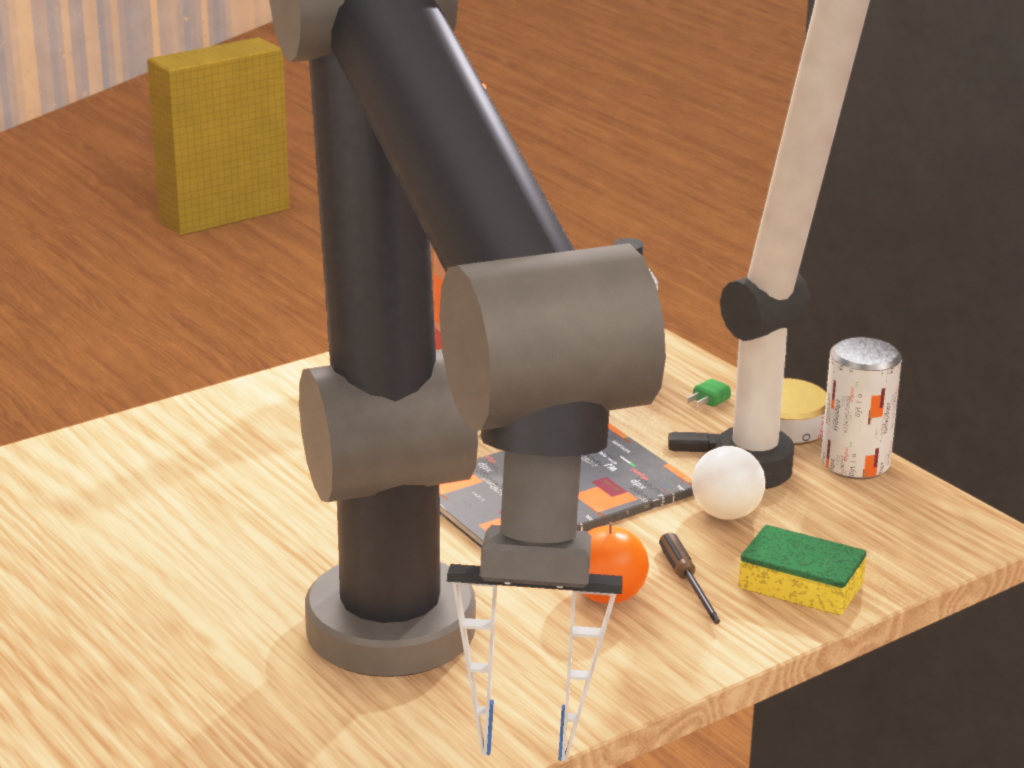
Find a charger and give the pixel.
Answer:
[710, 393]

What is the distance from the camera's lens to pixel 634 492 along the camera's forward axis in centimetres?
188.1

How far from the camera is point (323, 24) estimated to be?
1.438 meters

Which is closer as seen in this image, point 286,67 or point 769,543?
point 769,543

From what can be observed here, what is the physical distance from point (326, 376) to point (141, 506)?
1.270 feet

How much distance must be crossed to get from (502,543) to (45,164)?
167.17 inches

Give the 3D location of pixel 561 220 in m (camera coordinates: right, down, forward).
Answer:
(0.122, -0.404, 5.008)

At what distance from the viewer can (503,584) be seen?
1.328m

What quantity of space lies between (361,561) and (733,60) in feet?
15.633

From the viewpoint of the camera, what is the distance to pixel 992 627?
7.972 feet

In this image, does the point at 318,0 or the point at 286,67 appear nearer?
the point at 318,0

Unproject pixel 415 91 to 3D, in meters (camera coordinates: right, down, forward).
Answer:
(-0.066, -0.199, 1.375)

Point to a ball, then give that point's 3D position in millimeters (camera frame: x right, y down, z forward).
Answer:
[728, 482], at (194, 88, 1817)

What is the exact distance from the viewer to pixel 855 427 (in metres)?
1.898

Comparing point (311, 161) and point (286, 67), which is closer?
point (311, 161)

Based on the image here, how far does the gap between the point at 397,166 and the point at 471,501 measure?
0.548 meters

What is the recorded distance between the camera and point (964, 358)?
2.352m

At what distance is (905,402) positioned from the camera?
8.046 feet

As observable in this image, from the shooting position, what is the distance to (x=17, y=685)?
161.4cm
